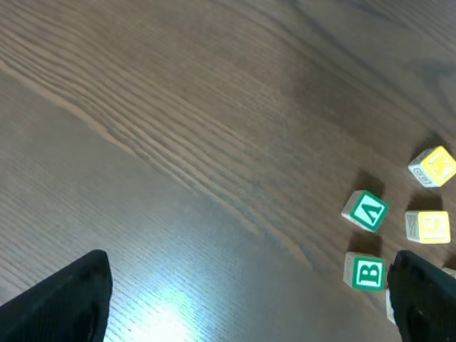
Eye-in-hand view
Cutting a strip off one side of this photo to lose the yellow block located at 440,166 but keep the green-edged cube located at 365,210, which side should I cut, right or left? right
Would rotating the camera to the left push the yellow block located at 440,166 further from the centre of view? yes
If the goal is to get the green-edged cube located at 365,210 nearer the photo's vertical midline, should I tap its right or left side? right
